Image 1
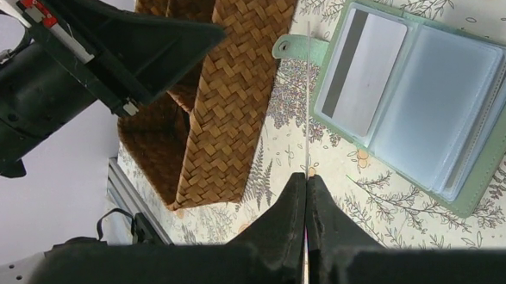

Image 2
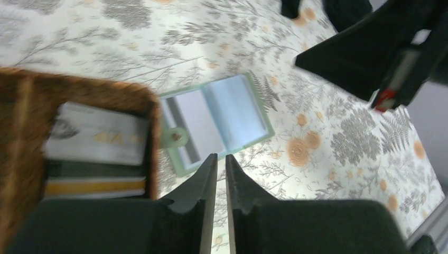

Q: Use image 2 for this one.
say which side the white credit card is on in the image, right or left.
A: left
